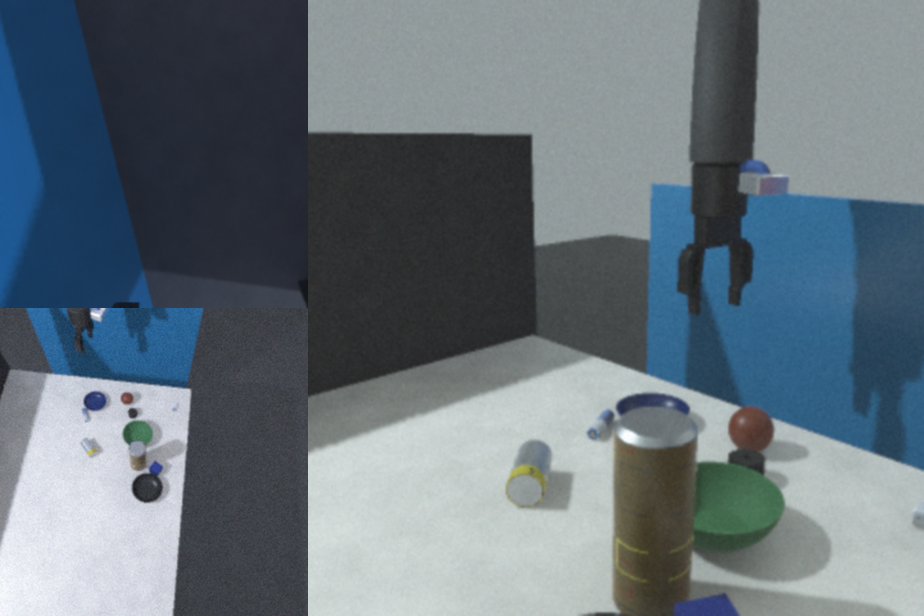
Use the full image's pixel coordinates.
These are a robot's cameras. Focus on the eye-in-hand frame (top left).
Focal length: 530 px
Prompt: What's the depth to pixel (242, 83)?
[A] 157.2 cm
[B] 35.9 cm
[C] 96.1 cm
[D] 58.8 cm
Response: C

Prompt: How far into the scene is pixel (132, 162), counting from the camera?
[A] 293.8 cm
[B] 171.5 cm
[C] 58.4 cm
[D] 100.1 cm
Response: D

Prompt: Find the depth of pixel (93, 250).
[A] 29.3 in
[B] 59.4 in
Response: A

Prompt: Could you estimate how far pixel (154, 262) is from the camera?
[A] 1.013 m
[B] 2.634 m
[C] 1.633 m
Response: A

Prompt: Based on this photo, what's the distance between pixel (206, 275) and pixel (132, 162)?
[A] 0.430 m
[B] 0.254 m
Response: B

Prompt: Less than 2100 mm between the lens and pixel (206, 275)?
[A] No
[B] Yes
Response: B

